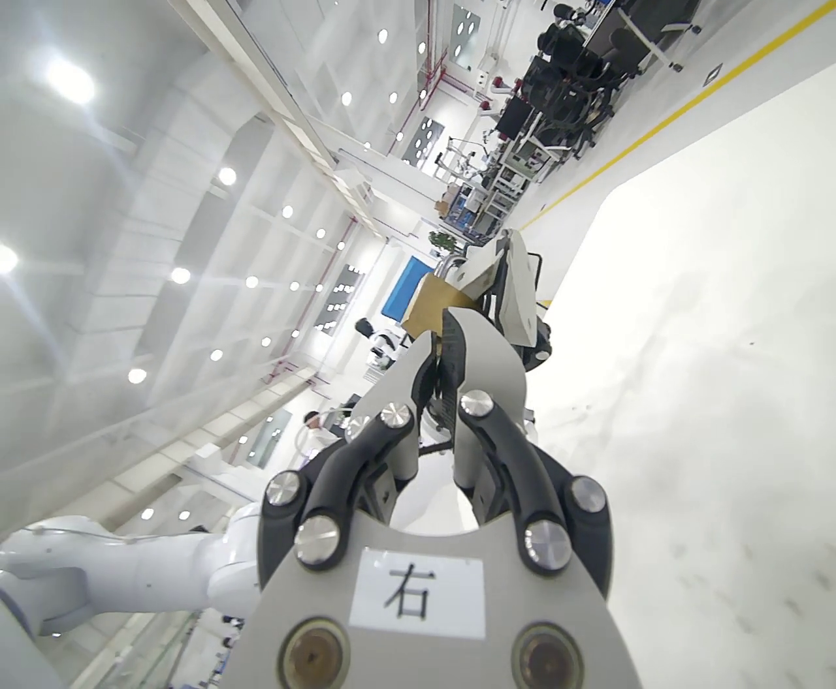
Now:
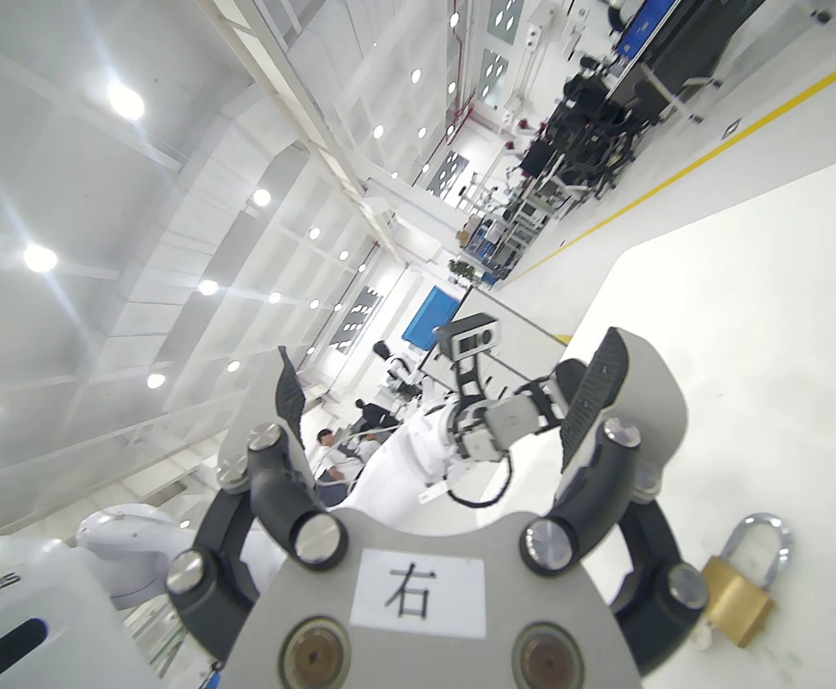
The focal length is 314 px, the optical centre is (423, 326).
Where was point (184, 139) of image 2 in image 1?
[136, 117]
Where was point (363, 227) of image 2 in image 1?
[338, 202]
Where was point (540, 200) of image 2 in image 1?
[519, 164]
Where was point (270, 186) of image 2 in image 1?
[235, 164]
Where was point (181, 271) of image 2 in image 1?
[148, 260]
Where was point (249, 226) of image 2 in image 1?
[217, 207]
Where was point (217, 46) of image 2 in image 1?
[164, 13]
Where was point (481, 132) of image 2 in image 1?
[456, 95]
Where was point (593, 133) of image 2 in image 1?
[570, 88]
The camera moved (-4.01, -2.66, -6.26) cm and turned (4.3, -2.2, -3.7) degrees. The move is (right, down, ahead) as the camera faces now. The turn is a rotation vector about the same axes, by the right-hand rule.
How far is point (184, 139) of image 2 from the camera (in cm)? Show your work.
In image 1: (136, 117)
Lens distortion: too large to triangulate
Estimated depth: about 263.1 cm
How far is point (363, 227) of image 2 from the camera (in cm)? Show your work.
In image 1: (338, 202)
Lens distortion: small
With the camera's turn undone = (338, 202) rotated by (-4.3, 2.2, 3.7) degrees = (360, 225)
Shift in x = 360 - 363 = -3 px, too small to triangulate
Estimated depth: about 610.2 cm
